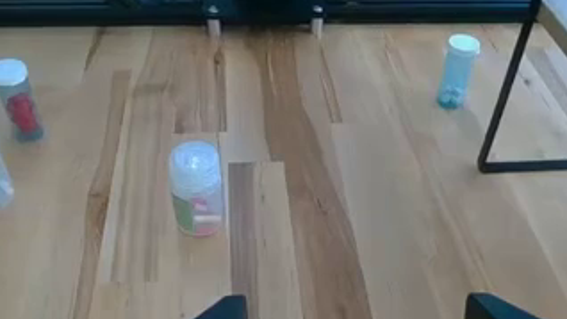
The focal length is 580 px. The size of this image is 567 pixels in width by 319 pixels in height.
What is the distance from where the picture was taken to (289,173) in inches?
17.84

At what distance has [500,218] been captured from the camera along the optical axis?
1.390 ft

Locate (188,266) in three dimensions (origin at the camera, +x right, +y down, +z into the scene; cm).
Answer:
(-6.3, 7.1, 38.3)

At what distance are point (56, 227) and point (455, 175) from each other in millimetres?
302

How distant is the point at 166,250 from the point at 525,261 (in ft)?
0.815

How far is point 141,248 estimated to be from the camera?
39.3 cm

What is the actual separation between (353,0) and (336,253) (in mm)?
346

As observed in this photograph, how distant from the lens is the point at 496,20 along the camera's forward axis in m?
0.648

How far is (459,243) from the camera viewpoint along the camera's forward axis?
1.326ft

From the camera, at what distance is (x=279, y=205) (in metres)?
0.427

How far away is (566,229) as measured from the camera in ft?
1.368

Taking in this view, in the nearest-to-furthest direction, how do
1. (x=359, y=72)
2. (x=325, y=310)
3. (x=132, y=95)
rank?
(x=325, y=310), (x=132, y=95), (x=359, y=72)

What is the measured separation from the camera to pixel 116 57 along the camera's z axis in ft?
1.864

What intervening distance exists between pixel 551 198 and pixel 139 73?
373 millimetres

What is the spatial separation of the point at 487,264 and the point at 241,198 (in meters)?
0.182

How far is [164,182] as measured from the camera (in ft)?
1.451

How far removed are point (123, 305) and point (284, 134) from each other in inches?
7.84

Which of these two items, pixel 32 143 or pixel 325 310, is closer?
pixel 325 310

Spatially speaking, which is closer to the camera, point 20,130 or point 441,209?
point 441,209

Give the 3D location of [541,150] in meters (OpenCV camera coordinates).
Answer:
(0.219, -0.008, 0.484)

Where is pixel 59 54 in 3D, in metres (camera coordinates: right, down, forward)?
(-0.210, -0.098, 0.569)

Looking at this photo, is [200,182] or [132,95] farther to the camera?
[132,95]

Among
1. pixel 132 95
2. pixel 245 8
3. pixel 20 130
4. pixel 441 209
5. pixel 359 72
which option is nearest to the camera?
pixel 441 209
